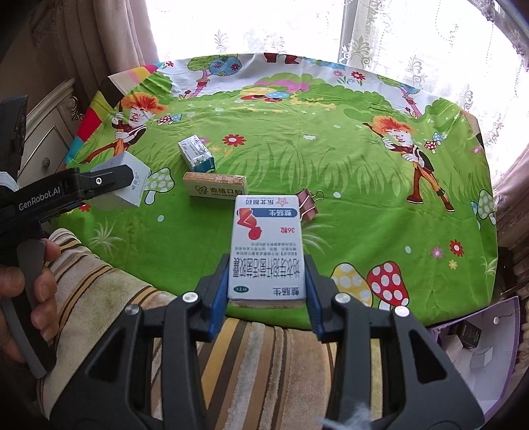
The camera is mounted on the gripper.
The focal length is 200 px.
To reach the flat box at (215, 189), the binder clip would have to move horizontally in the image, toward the left.
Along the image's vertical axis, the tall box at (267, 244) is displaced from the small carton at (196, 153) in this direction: down.
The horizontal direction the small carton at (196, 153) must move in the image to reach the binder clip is right.
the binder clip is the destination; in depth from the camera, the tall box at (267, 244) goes farther
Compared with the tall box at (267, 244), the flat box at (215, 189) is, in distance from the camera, farther.
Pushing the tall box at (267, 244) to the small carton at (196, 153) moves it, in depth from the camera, farther
